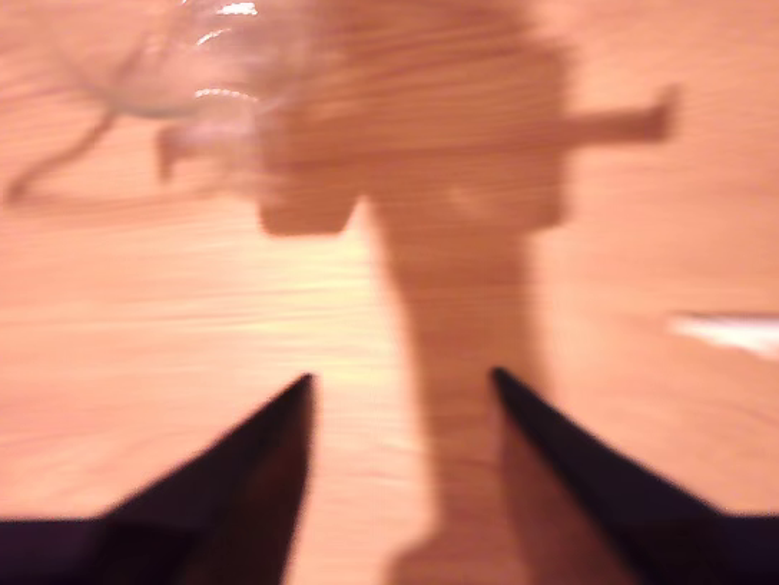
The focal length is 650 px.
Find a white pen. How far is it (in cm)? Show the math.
Pixel: (772, 337)
Endpoints: (748, 314), (748, 350)
Size in pixels = 350 - 314 = 36 px
Real size ≈ 1.5 cm
Distance = focal length * real size / size in pixels = 650 * 1.5 / 36 = 27.1 cm
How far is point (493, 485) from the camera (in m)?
0.279
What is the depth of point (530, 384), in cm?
27.1
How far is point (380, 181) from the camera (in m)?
0.259
